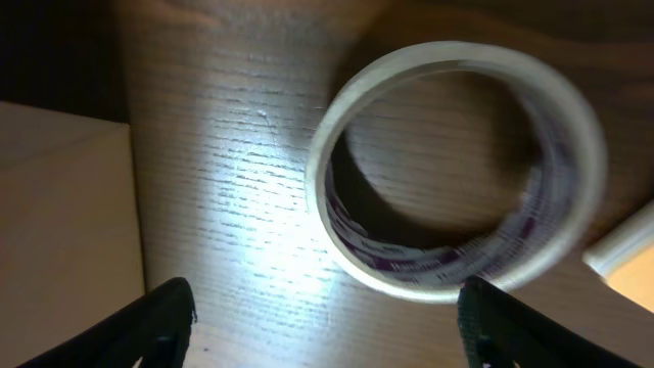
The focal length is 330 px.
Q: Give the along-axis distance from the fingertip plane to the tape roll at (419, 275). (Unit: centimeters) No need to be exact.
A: 3 cm.
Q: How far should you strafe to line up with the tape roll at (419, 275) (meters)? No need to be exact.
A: Right 0.04 m.
